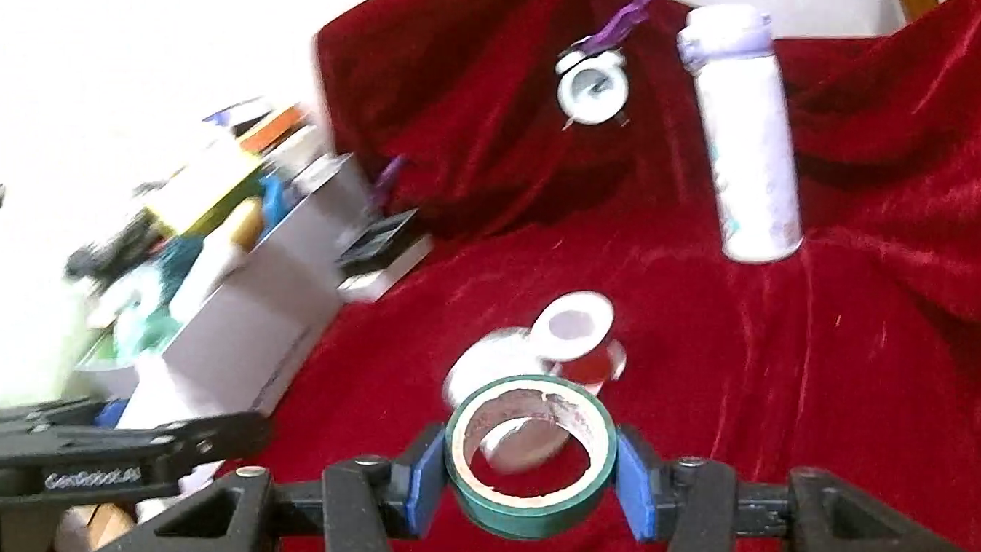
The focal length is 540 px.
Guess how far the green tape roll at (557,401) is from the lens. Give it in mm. 138 millimetres
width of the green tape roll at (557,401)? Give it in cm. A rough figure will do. 4 centimetres
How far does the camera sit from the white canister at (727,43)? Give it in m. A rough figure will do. 0.32 metres
